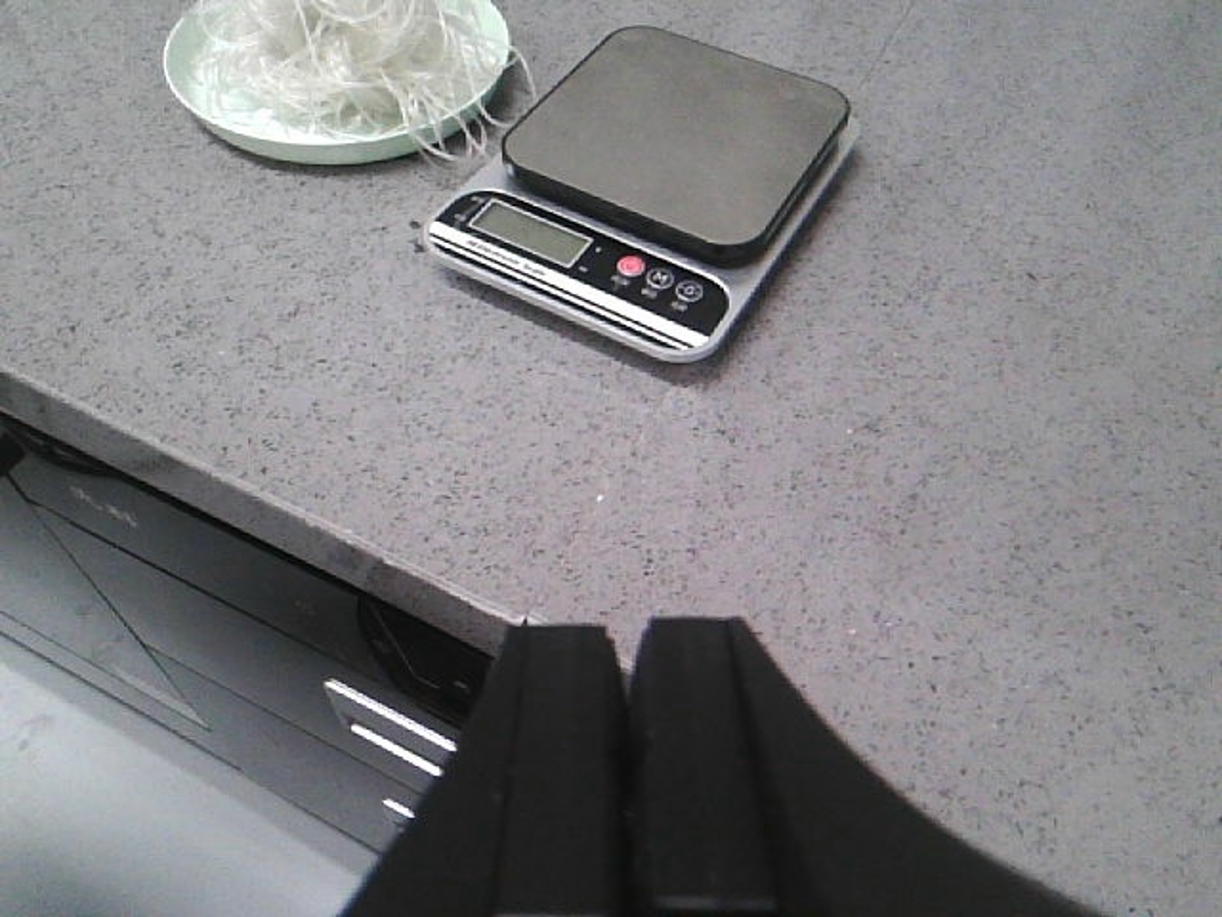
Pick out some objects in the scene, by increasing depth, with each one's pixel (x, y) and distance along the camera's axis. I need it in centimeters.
- digital kitchen scale: [646, 201]; 42.3 cm
- white noodle pile: [358, 69]; 46.9 cm
- light green plate: [252, 127]; 48.0 cm

